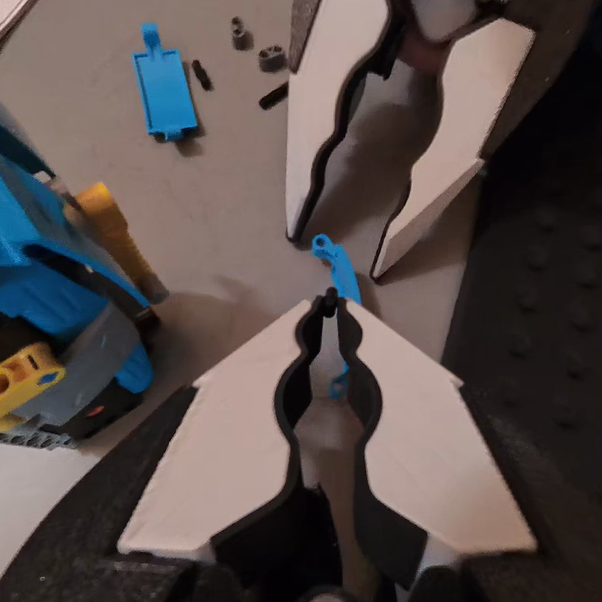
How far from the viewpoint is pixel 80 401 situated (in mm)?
124

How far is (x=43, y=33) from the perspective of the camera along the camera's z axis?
0.254 meters

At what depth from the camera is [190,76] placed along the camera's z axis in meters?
0.247

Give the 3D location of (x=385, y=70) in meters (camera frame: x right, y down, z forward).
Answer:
(0.037, -0.095, 0.188)

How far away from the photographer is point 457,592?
0.053 metres

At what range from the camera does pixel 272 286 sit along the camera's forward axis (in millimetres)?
198

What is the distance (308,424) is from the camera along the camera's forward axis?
17.3cm

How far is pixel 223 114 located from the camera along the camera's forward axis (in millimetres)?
237

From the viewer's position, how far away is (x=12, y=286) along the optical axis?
0.087 metres

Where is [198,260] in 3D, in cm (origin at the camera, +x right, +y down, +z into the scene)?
(-4.5, -1.6, 20.2)

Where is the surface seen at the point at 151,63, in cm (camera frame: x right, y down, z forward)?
(-7.5, -12.0, 24.3)

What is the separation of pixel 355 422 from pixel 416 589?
121 mm

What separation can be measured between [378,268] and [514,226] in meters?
0.067

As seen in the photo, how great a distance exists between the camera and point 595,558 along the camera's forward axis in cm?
5.5
